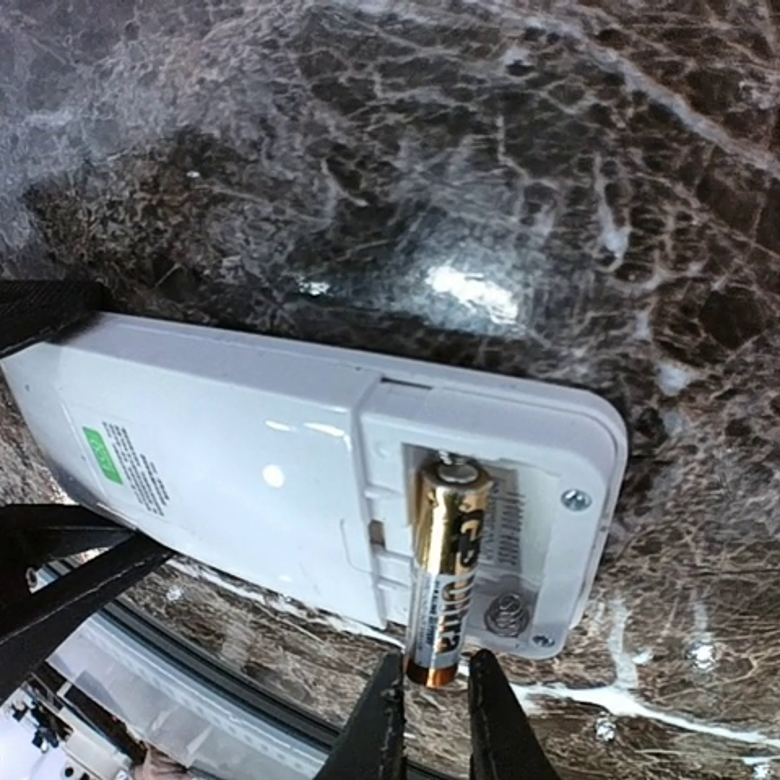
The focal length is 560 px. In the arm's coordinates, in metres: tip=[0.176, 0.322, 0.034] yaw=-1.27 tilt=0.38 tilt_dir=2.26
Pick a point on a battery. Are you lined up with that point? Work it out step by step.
Battery: at (455, 486)
Going straight down, the gripper lands at: (472, 587)
Gap right in the image: about 0.001 m
Gap up in the image: about 0.043 m
Image right, in the arm's axes = (cos(yaw), sin(yaw)) = (cos(-1.27), sin(-1.27)) = (0.296, -0.955)
Image up, in the arm's axes = (-sin(yaw), cos(yaw)) = (0.955, 0.296)
Move = gap right * image right + gap up * image up = 0.001 * (0.296, -0.955) + 0.043 * (0.955, 0.296) = (0.041, 0.012) m
Target = tip + move = (0.176, 0.322) + (0.041, 0.012) = (0.217, 0.334) m
Length of the move = sqrt(0.041^2 + 0.012^2) = 0.043 m
Lined up (within 0.02 m)? 0.043 >= 0.02, so no
